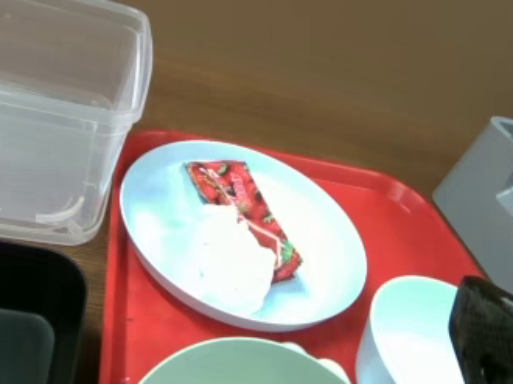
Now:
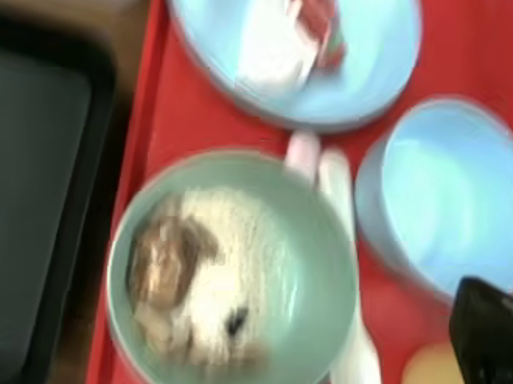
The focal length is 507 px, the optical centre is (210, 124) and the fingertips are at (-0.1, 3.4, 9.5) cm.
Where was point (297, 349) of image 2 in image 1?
out of view
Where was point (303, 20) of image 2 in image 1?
[253, 238]
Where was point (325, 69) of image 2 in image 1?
[286, 278]
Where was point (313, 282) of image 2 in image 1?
out of view
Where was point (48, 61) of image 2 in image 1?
[6, 308]
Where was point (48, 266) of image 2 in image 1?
out of view
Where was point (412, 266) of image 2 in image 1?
out of view
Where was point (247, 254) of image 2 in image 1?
out of view
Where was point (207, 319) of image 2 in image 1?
out of view
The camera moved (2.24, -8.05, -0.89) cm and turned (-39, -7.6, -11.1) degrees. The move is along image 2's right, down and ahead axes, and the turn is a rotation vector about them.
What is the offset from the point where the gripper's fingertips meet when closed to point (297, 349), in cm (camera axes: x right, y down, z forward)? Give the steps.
In image 1: out of view, so can't triangulate
Depth ≈ 25.7 cm
Right of the camera = (x - centre x) * depth / focal length = (297 - 210) * 25.7 / 507 = 4.4 cm
Down from the camera = (y - centre y) * depth / focal length = (349 - 124) * 25.7 / 507 = 11.4 cm
Offset = (right, down, depth) - fingertips = (4.4, 11.4, 25.7) - (-0.1, 3.4, 9.5) = (4.5, 8.0, 16.2) cm
Between the fingers? no
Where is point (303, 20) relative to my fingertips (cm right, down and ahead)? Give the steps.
In image 1: (253, 238)
Lens distortion: small
Corrected for the turn = (253, 238) rotated by (39, 7.6, 11.1) degrees = (342, -111)
Parallax in y = -111 - 20 = -131 px
Pixels from centre = -111 - 124 = -235 px
Depth = (focal length * move down - pixels from centre * move ahead) / parallax = (507 * (-8.05) - (-235) * (-0.89)) / (-131) = (-4081.35 - 209.15) / (-131) = -4290.5 / (-131) = 32.8 cm
Right of the camera = (x - centre x) * depth / focal length = (303 - 210) * 32.8 / 507 = 6.0 cm
Down from the camera = (y - centre y) * depth / focal length = (20 - 124) * 32.8 / 507 = -6.7 cm
Offset = (right, down, depth) - fingertips = (6.0, -6.7, 32.8) - (-0.1, 3.4, 9.5) = (6.1, -10.1, 23.3) cm
Between the fingers? no
